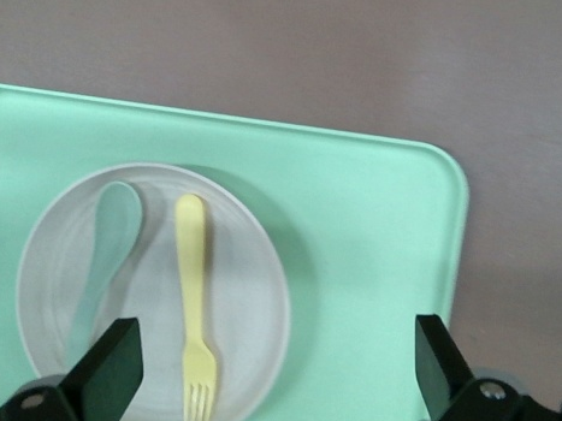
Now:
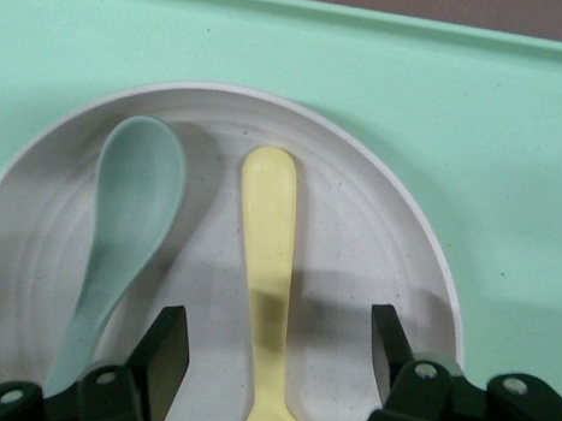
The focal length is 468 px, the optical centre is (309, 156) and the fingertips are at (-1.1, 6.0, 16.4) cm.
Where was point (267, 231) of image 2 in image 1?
[188, 241]
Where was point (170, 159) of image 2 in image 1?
[133, 205]
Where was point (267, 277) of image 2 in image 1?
[190, 267]
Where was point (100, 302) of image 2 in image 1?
[98, 284]
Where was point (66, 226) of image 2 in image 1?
[79, 242]
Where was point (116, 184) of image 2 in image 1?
[104, 219]
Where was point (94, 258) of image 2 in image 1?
[94, 260]
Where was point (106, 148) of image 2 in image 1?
[98, 199]
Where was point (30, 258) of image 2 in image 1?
[59, 262]
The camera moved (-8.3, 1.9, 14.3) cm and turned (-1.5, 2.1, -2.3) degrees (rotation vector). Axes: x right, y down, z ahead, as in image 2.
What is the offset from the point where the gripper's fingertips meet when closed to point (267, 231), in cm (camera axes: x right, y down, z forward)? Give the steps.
In image 1: (188, 241)
Lens distortion: small
Without the rotation = (188, 241) rotated by (1.5, -2.1, 2.3) degrees = (167, 224)
Parallax in x = 167 - 267 = -100 px
Pixels from centre = 167 - 309 = -142 px
Depth = (focal length * move right - pixels from centre * move ahead) / parallax = (468 * (-8.3) - (-142) * 14.3) / (-100) = (-3884.4 - (-2030.6)) / (-100) = -1853.8 / (-100) = 18.5 cm
Right of the camera = (x - centre x) * depth / focal length = (267 - 309) * 18.5 / 468 = -1.7 cm
Down from the camera = (y - centre y) * depth / focal length = (231 - 156) * 18.5 / 468 = 3.0 cm
From the fingertips = (right, down, depth) - fingertips = (-1.7, 3.0, 18.5) - (-1.1, 6.0, 16.4) = (-0.6, -3.0, 2.1) cm
Would the fingertips close on that exact spot? no
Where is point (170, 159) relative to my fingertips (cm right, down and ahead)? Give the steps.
In image 1: (133, 205)
Lens distortion: small
Without the rotation = (133, 205) rotated by (1.5, -2.1, 2.3) degrees = (112, 186)
Parallax in x = 112 - 170 = -58 px
Pixels from centre = 112 - 309 = -197 px
Depth = (focal length * move right - pixels from centre * move ahead) / parallax = (468 * (-8.3) - (-197) * 14.3) / (-58) = (-3884.4 - (-2817.1)) / (-58) = -1067.3 / (-58) = 18.4 cm
Right of the camera = (x - centre x) * depth / focal length = (170 - 309) * 18.4 / 468 = -5.5 cm
Down from the camera = (y - centre y) * depth / focal length = (159 - 156) * 18.4 / 468 = 0.1 cm
From the fingertips = (right, down, depth) - fingertips = (-5.5, 0.1, 18.4) - (-1.1, 6.0, 16.4) = (-4.4, -5.9, 2.0) cm
Would the fingertips close on that exact spot? no
